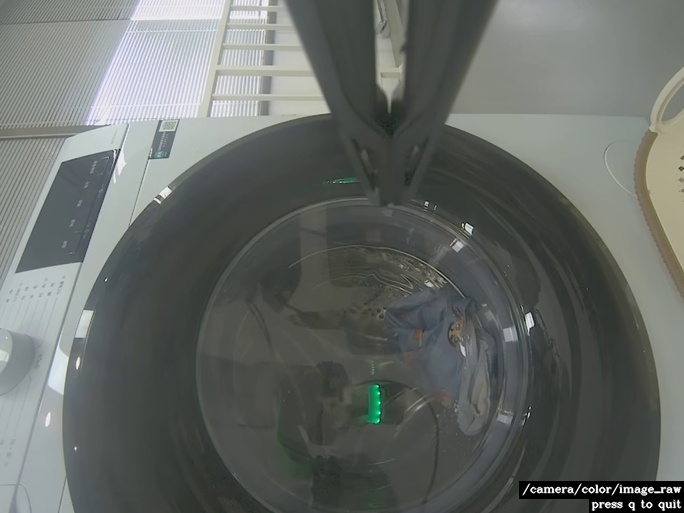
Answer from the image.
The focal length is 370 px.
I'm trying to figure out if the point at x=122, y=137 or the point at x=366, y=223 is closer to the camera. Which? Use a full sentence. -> Between the point at x=122, y=137 and the point at x=366, y=223, the lens is nearest to the point at x=366, y=223.
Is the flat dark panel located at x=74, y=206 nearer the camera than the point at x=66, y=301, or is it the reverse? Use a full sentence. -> Depth-wise, of the flat dark panel located at x=74, y=206 and the point at x=66, y=301, the nearer is the point at x=66, y=301.
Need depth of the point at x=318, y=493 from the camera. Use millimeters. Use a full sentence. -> Relative to the camera, the point at x=318, y=493 sits at a depth of 306 mm.
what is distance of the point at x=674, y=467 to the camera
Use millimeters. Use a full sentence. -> The range from the camera to the point at x=674, y=467 is 280 mm.
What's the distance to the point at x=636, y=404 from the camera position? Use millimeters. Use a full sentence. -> From where the picture was taken, the point at x=636, y=404 is about 271 mm away.
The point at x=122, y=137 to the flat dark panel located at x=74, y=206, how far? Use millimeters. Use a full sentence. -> A string stretched from the point at x=122, y=137 to the flat dark panel located at x=74, y=206 would measure 102 mm.
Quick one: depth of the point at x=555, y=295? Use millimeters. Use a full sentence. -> From the lens, the point at x=555, y=295 is about 320 mm away.
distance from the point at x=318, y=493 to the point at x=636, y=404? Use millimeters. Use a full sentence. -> The Euclidean distance from the point at x=318, y=493 to the point at x=636, y=404 measures 267 mm.
